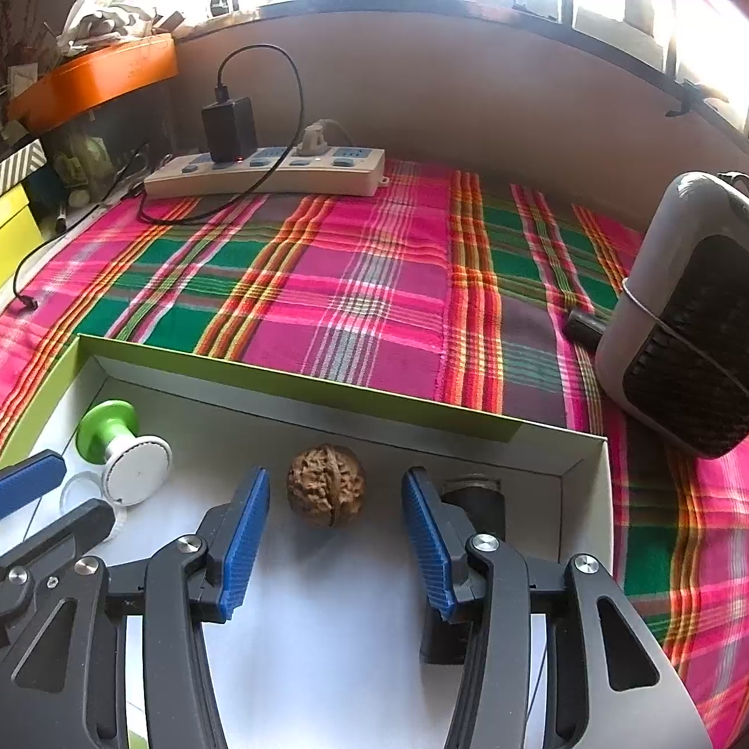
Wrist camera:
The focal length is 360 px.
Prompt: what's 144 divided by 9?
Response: 16

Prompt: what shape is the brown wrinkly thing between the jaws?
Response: roughly round

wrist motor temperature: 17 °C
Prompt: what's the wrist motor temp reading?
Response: 17 °C

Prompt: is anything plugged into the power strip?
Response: Yes, there's a black adapter and a pale plug in it.

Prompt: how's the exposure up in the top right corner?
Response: It's blown out by bright light coming in there.

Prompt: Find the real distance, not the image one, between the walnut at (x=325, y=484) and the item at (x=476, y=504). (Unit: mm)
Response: 51 mm.

